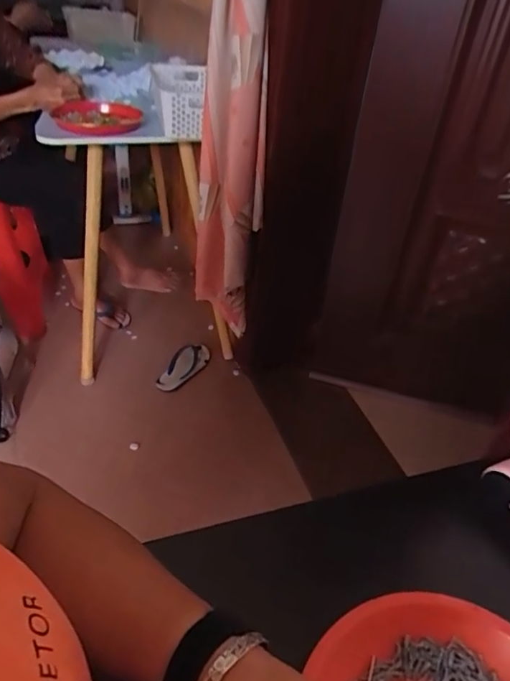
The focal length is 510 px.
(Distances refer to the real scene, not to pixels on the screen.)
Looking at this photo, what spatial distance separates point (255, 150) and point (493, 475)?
0.930 meters

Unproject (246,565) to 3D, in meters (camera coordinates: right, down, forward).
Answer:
(-0.009, 0.236, 0.534)

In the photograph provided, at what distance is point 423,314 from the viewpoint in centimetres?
158.2

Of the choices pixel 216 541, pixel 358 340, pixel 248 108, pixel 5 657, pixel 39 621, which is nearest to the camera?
pixel 5 657

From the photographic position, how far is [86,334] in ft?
4.986

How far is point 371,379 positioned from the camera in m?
1.925

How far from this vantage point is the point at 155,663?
11.00 inches

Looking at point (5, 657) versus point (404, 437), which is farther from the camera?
point (404, 437)

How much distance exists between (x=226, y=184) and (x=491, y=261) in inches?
28.87

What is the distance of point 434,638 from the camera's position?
35.6 cm

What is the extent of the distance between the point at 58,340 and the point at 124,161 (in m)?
0.802

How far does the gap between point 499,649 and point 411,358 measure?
144.8 centimetres

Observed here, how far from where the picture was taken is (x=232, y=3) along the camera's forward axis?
1.017 meters

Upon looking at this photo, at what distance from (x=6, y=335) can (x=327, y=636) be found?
139.9cm

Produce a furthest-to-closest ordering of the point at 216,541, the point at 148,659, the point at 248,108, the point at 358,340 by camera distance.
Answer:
the point at 358,340
the point at 248,108
the point at 216,541
the point at 148,659

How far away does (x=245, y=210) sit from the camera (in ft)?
4.070

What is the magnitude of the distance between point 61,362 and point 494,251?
146.8 centimetres

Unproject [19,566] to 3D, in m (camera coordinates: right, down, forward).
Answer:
(-0.124, 0.119, 0.269)

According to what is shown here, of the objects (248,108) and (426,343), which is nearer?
(248,108)

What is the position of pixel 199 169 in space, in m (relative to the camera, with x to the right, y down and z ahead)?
(-0.139, -0.424, 1.273)

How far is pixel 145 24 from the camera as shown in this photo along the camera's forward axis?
4.881 ft

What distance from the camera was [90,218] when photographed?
1398 mm

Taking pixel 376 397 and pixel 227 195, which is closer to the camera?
pixel 227 195
